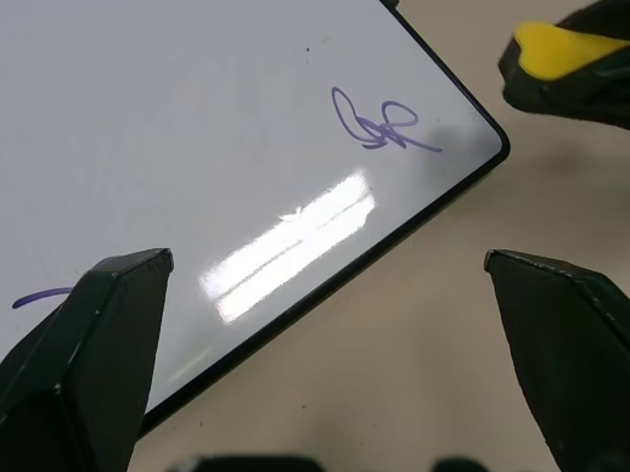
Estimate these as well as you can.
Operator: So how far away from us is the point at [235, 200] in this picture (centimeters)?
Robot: 19.5 cm
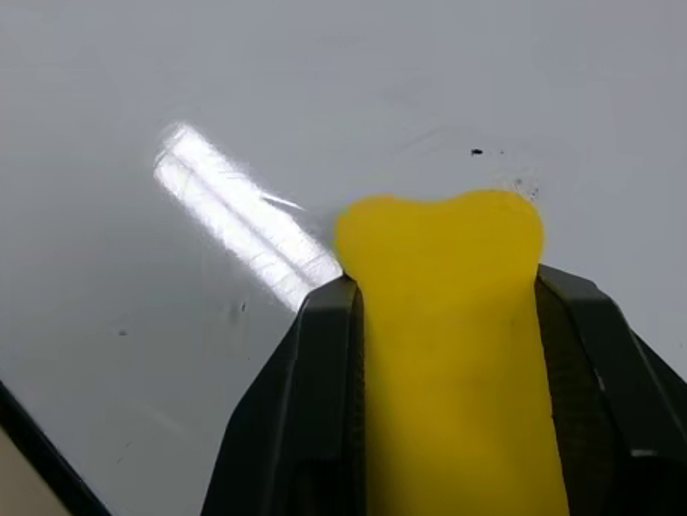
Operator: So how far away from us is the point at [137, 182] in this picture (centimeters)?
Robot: 12.1 cm
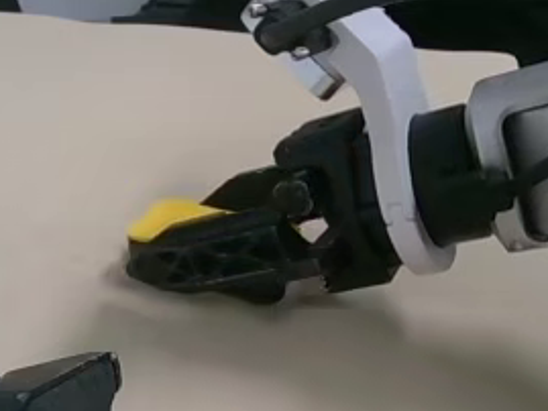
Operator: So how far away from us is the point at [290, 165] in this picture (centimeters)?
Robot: 30.9 cm
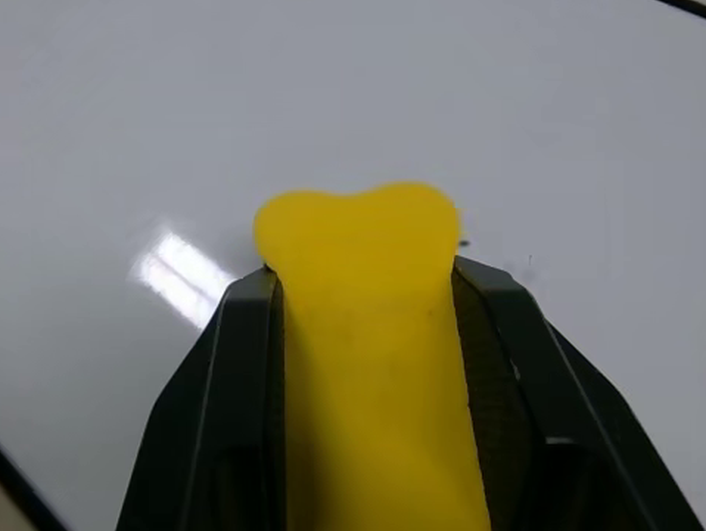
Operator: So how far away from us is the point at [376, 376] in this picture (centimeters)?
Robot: 9.1 cm
